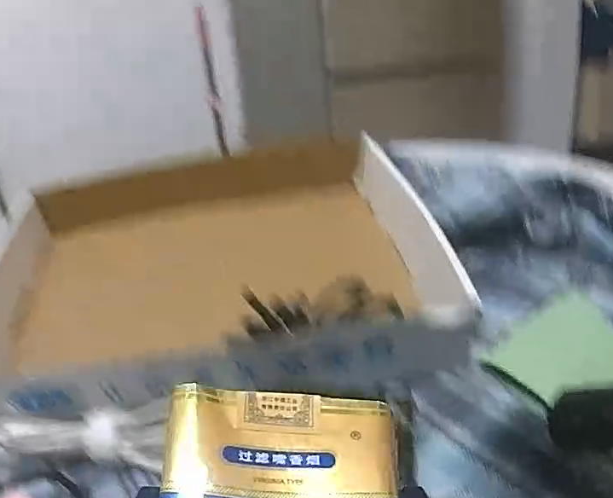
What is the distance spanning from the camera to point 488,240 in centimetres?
32.8

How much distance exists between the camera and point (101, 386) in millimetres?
202

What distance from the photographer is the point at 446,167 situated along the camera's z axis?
14.12 inches

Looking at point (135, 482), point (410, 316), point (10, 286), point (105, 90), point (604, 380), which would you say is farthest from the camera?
point (105, 90)

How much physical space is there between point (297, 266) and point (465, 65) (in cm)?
106.3

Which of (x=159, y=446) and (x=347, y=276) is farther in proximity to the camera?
(x=347, y=276)

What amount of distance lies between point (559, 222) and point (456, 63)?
3.238ft

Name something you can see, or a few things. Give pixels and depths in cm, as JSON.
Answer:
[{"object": "pouch", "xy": [581, 344], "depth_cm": 16.3}]

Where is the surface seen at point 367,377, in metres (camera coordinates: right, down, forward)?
(0.028, 0.057, 0.229)

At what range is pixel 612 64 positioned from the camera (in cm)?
152.6

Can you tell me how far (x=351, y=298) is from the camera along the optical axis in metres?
0.270

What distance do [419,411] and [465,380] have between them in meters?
0.030

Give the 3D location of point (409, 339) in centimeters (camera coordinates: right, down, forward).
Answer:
(4.4, 3.8, 22.0)

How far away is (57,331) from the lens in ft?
0.861

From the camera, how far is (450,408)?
0.688 feet

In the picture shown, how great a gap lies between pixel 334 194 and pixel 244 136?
1203mm

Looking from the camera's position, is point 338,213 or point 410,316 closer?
point 410,316

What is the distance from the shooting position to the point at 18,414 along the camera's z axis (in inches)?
7.93
